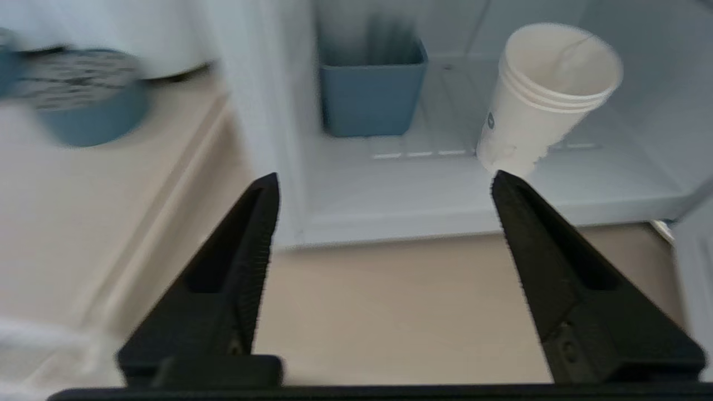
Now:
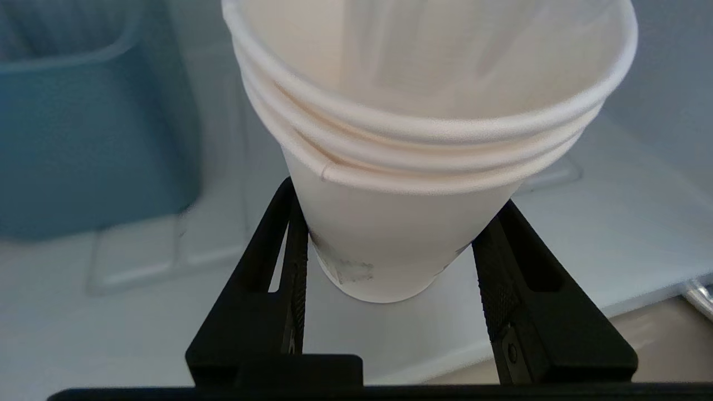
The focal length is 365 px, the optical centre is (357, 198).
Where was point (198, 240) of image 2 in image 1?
[409, 141]
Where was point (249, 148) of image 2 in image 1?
[427, 106]
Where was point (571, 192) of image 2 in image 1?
[593, 150]
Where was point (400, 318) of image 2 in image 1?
hidden
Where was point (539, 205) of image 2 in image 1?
[575, 153]
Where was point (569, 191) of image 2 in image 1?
[592, 149]
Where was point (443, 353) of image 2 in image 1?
hidden
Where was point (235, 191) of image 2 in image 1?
[423, 124]
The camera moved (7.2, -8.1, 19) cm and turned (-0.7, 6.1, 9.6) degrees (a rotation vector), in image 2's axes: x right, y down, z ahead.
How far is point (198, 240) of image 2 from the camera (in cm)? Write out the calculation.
Same point in image 1: (409, 141)
Lens distortion: small
With the camera's turn undone = (409, 141) rotated by (0.7, -6.1, -9.6) degrees = (360, 132)
Shift in x = 360 - 198 = 162 px
Pixels from centre = 360 - 357 = 3 px
Depth = (focal length * move right - pixels from centre * move ahead) / shift = (365 * 7.2 - 3 * 19) / 162 = (2628 - 57) / 162 = 2571 / 162 = 15.9 cm
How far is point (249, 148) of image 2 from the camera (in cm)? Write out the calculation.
Same point in image 1: (427, 106)
Lens distortion: small
With the camera's turn undone = (427, 106) rotated by (0.7, -6.1, -9.6) degrees = (371, 95)
Shift in x = 371 - 249 = 122 px
Pixels from centre = 371 - 357 = 14 px
Depth = (focal length * move right - pixels from centre * move ahead) / shift = (365 * 7.2 - 14 * 19) / 122 = (2628 - 266) / 122 = 2362 / 122 = 19.4 cm
